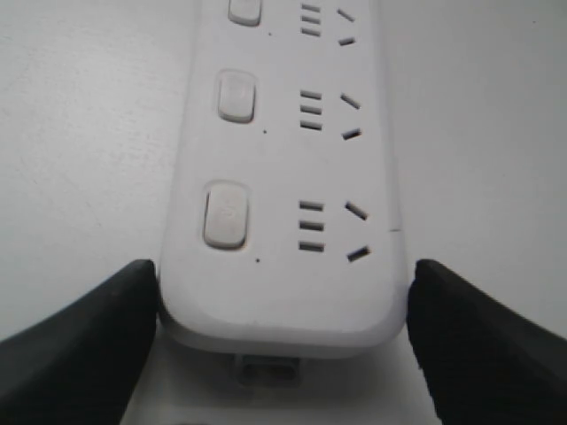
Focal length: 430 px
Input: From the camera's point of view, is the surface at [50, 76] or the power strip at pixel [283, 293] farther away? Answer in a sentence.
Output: Checking the power strip at pixel [283, 293] against the surface at [50, 76], the farther from the camera turns out to be the surface at [50, 76].
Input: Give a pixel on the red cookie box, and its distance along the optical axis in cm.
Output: I don't see the red cookie box anywhere in the frame.
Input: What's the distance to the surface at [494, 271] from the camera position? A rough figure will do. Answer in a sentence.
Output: From the viewpoint of this photo, the surface at [494, 271] is 18cm away.
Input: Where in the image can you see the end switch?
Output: [226, 215]
